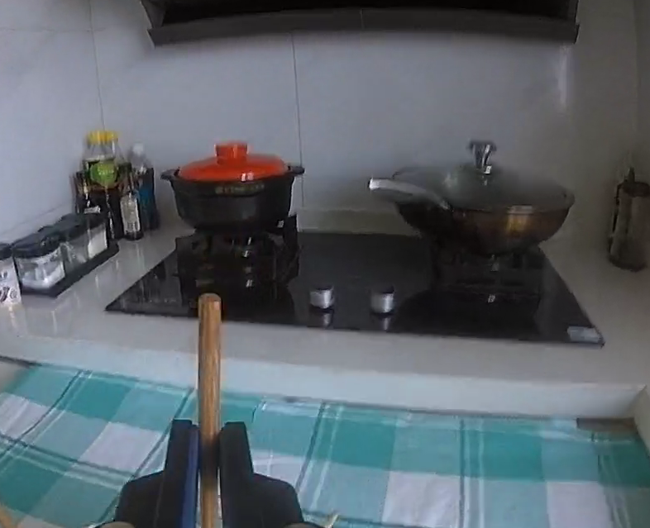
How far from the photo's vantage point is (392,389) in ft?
1.961

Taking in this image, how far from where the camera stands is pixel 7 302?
0.724m

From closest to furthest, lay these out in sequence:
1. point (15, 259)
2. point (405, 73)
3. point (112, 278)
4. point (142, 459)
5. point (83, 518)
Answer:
point (83, 518)
point (142, 459)
point (15, 259)
point (112, 278)
point (405, 73)

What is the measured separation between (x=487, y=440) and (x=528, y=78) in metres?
0.776

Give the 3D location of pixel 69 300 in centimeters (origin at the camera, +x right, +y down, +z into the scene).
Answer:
(-42.7, 5.9, 77.5)

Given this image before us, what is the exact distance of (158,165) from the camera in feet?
3.776

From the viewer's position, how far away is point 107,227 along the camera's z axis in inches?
39.53

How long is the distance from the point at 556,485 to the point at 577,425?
11.2 cm

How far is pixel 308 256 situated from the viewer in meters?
0.958

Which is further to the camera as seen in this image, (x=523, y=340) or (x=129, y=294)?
(x=129, y=294)

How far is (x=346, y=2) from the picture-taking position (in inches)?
35.43

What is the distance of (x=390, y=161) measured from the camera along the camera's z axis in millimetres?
1090

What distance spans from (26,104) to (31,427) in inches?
25.49

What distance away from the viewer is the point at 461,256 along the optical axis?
0.794 m

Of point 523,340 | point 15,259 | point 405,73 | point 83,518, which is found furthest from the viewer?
point 405,73

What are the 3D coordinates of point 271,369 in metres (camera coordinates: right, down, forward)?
(-0.064, 0.130, 0.613)

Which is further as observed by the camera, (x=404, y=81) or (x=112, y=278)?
(x=404, y=81)

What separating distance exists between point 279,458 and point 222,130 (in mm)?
801

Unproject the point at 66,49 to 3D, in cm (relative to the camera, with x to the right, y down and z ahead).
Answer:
(-54.4, -49.2, 95.2)

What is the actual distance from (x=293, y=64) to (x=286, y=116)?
4.65 inches

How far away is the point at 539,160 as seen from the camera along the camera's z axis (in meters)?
1.034

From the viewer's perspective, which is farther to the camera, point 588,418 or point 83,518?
point 588,418

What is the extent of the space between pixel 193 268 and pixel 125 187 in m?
0.349
